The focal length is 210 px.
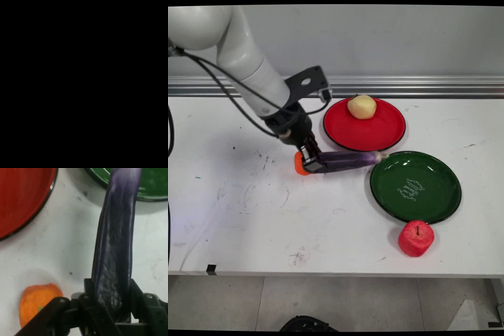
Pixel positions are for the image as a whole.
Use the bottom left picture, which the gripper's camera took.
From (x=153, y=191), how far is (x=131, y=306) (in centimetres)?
19.5

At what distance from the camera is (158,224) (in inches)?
12.20

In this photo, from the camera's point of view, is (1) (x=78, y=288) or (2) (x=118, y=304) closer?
(2) (x=118, y=304)

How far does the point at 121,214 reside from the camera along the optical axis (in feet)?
0.589

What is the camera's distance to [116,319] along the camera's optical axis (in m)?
0.165

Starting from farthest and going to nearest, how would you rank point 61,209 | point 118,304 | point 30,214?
point 61,209
point 30,214
point 118,304

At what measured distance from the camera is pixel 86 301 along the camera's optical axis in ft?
0.428

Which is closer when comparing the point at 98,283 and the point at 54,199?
the point at 98,283

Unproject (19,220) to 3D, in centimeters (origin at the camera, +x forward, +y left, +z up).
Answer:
(28.7, 8.8, 4.3)

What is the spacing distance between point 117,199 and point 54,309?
107 millimetres

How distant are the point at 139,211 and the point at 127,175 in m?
0.134

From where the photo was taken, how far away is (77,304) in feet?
0.459

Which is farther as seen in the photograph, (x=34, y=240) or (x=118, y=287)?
(x=34, y=240)

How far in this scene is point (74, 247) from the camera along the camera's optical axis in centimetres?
30.1

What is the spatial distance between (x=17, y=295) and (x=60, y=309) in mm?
186

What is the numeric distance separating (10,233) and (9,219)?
39mm

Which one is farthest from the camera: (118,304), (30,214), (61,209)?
(61,209)

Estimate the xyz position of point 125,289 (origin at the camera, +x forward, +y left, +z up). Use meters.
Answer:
(0.169, -0.032, -0.029)

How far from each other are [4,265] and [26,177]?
130mm

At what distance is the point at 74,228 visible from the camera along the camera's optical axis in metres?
0.304

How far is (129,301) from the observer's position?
0.167 m

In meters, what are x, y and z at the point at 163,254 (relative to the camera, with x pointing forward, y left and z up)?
(0.306, -0.111, -0.004)

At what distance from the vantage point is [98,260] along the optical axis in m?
0.174
